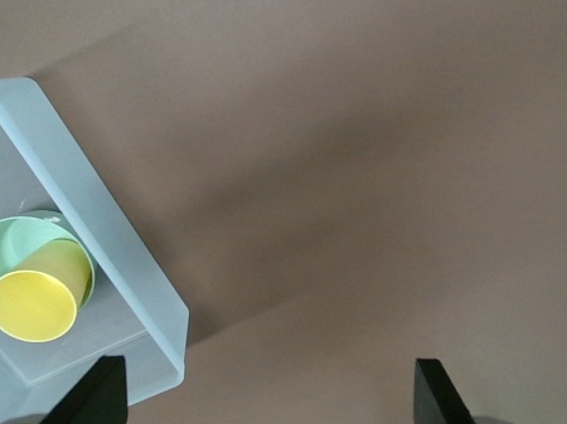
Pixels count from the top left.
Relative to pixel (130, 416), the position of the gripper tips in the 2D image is higher.
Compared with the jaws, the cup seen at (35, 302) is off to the left.
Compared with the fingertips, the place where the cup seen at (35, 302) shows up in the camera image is higher.
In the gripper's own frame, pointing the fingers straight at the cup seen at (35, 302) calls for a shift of 23 cm left and 7 cm down.
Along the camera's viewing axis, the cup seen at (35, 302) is 44 cm out.
